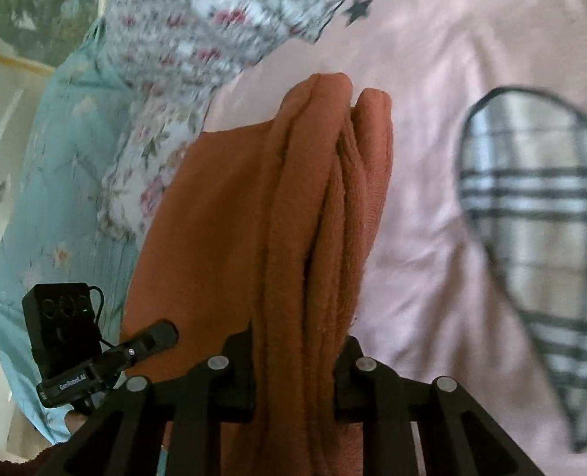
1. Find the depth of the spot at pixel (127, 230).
About 24.5 inches
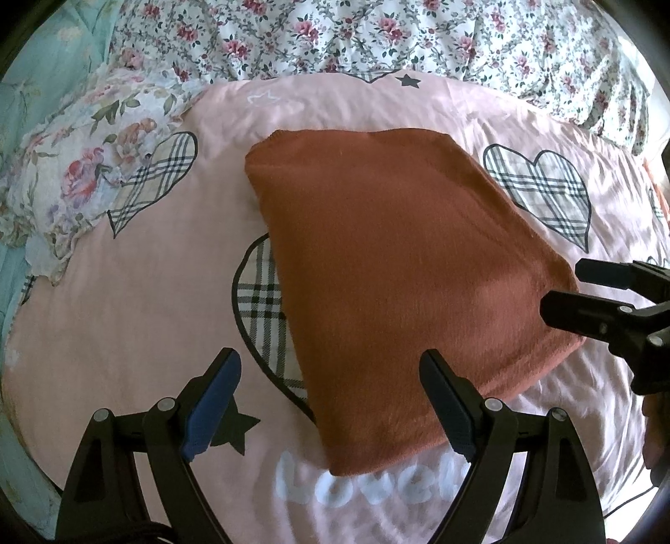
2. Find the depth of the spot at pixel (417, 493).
About 5.5 inches
